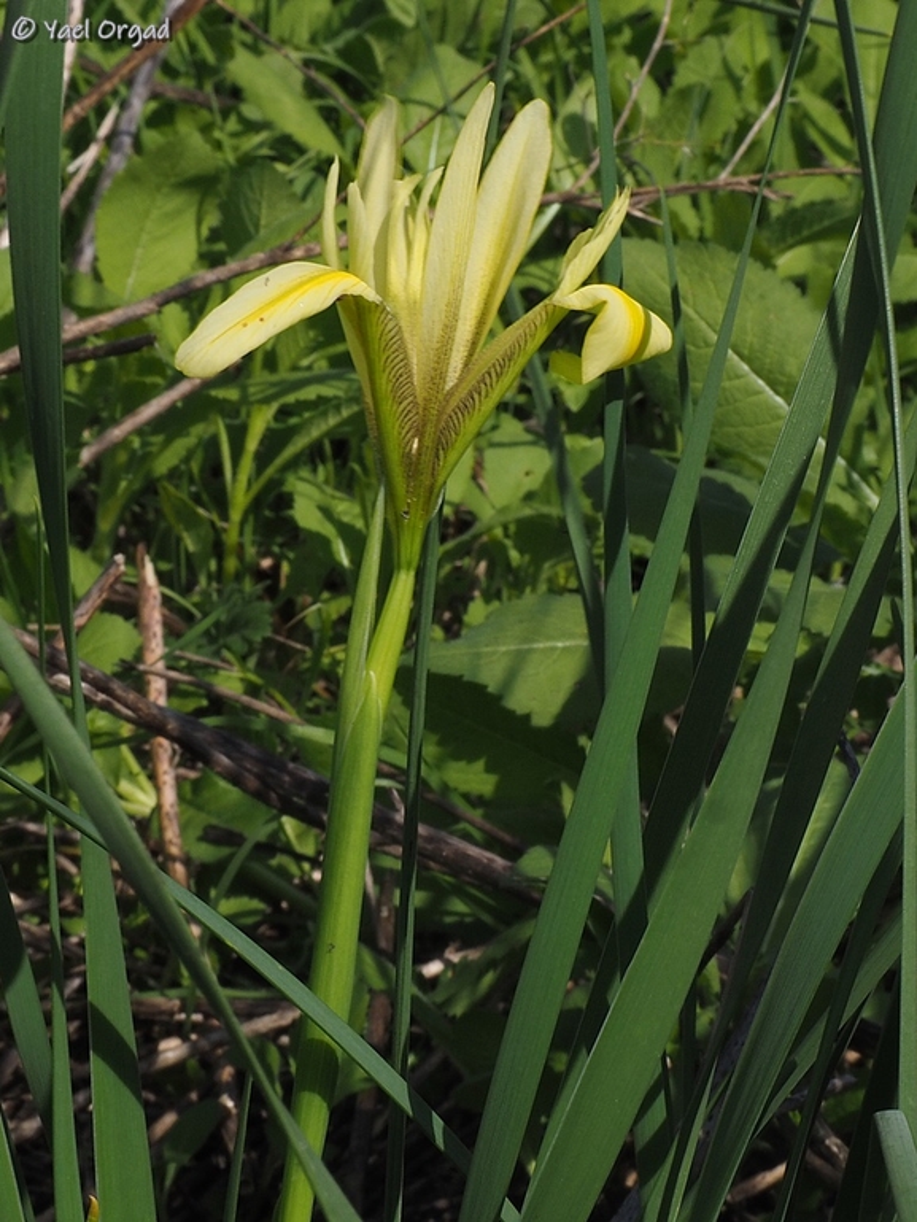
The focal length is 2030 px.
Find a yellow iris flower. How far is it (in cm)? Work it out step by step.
Pixel: (437, 301)
Opposite edges: (185, 372), (623, 196)
Apparent size = sqrt((623 - 185)**2 + (372 - 196)**2) = 472 px
Actual size ~ 6.8 cm
Distance = focal length * actual size / apparent size = 2030 * 6.8 / 472 = 29.2 cm
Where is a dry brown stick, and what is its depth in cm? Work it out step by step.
Pixel: (278, 777)
Opposite edges: (16, 634), (536, 901)
Apparent size = sqrt((536 - 16)**2 + (901 - 634)**2) = 585 px
Actual size ~ 11.5 cm
Distance = focal length * actual size / apparent size = 2030 * 11.5 / 585 = 39.9 cm
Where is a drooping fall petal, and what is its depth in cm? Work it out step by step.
Pixel: (264, 313)
Opposite edges: (175, 361), (348, 272)
Apparent size = sqrt((348 - 175)**2 + (361 - 272)**2) = 195 px
Actual size ~ 2.6 cm
Distance = focal length * actual size / apparent size = 2030 * 2.6 / 195 = 27.1 cm
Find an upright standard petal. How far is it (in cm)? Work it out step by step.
Pixel: (452, 250)
Opposite edges: (426, 399), (483, 88)
Apparent size = sqrt((483 - 426)**2 + (399 - 88)**2) = 316 px
Actual size ~ 4.5 cm
Distance = focal length * actual size / apparent size = 2030 * 4.5 / 316 = 28.9 cm
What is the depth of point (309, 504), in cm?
54.9
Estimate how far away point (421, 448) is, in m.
0.290
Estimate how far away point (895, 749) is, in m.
0.265
